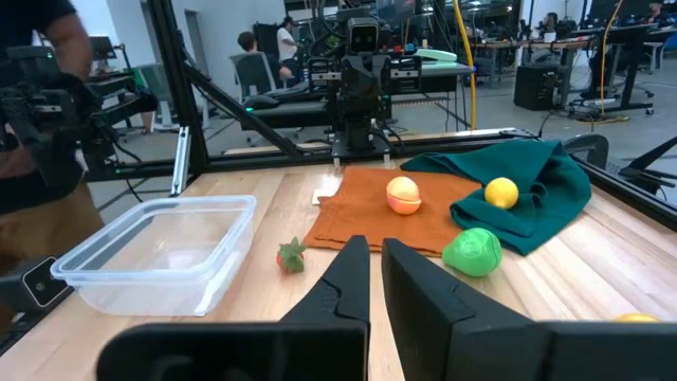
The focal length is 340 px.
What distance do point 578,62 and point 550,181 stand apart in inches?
206.19

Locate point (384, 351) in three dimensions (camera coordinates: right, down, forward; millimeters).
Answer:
(42, 134, 291)

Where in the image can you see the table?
(254,318)

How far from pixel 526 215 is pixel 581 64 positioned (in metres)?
5.362

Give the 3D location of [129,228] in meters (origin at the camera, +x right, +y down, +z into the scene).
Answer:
(-0.252, 0.041, 0.419)

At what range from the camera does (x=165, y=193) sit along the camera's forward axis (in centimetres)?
71.2

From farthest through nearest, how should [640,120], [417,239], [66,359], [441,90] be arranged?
[640,120] > [441,90] > [417,239] > [66,359]

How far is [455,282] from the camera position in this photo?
0.244ft

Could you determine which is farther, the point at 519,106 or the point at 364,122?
the point at 519,106

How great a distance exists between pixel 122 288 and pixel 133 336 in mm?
351

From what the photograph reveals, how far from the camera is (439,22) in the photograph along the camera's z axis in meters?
1.109

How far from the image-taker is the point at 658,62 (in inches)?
199.22

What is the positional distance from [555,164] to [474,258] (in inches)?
11.72

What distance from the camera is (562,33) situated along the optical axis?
4487mm

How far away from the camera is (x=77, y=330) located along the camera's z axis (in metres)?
0.346

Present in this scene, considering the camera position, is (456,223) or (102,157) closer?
(456,223)

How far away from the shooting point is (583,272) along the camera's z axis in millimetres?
359

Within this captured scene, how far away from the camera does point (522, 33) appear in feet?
16.403
